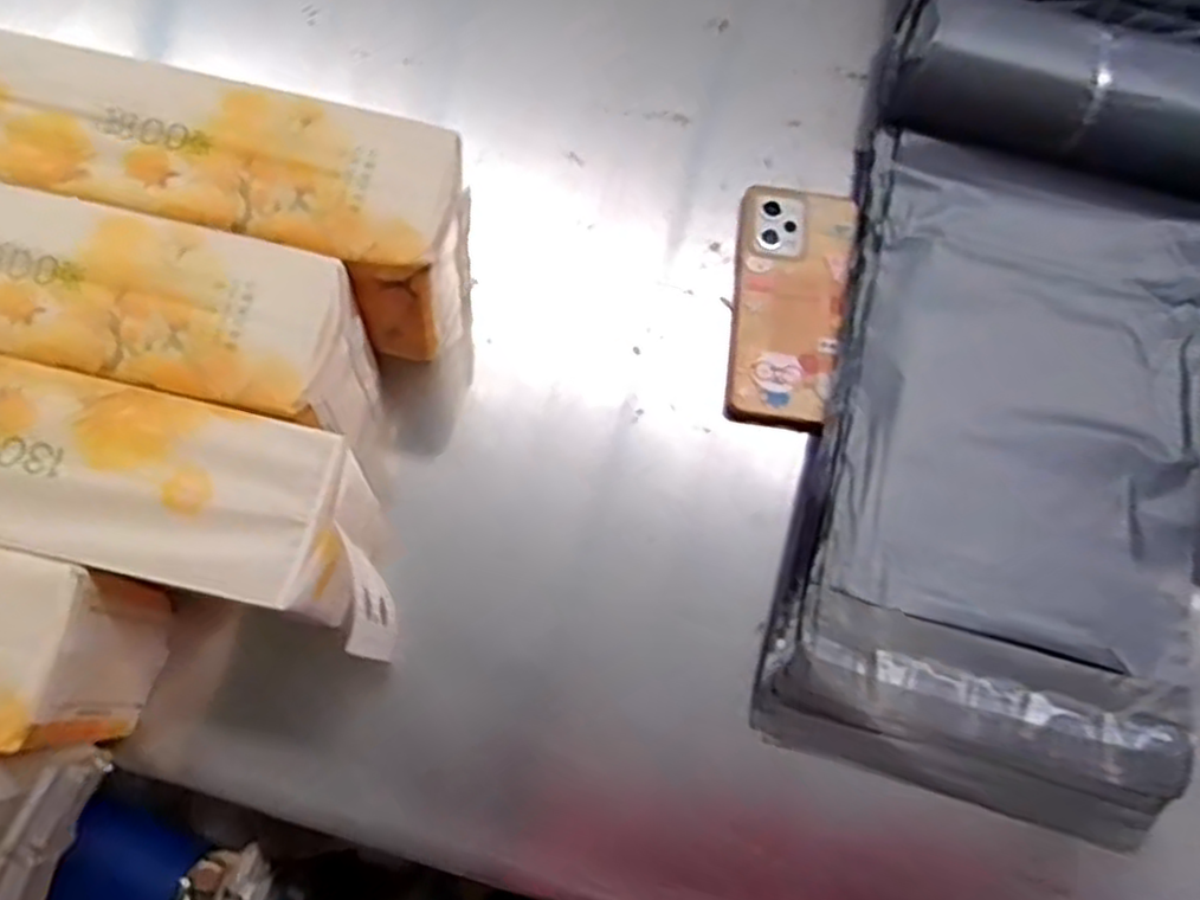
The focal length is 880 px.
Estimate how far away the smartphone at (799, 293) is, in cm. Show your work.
Edge pixels: (800, 191), (775, 426)
True span across the line of sight ≈ 15.8 cm
Span in the image = √((800 - 775)² + (426 - 191)²) = 236 px
Distance = focal length · true span / span in the image = 880 · 15.8 / 236 = 58.9 cm
